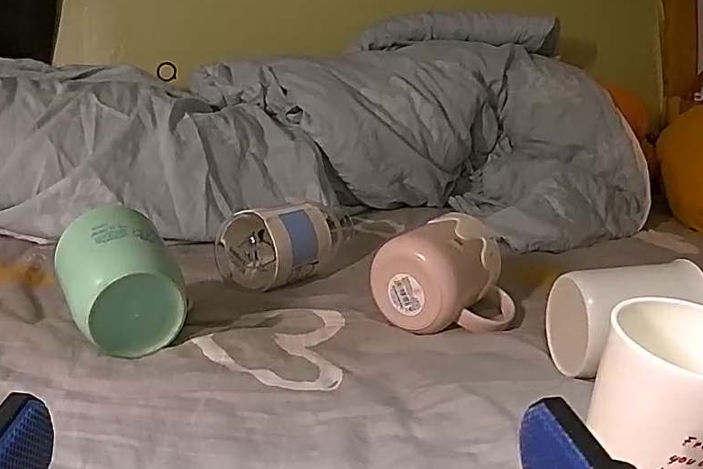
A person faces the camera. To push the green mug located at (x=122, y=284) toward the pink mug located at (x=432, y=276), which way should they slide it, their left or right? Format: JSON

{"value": "left"}

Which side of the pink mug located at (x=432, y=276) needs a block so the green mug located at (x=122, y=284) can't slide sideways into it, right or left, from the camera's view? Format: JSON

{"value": "left"}

